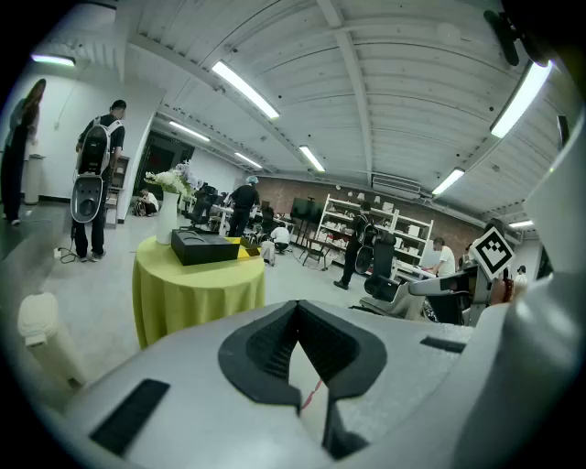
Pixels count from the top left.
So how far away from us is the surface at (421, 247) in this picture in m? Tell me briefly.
Approximately 3.01 meters.
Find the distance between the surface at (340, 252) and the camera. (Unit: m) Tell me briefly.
The depth is 3.88 meters.
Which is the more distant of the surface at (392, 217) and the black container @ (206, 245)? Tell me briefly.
The surface at (392, 217) is the more distant one.
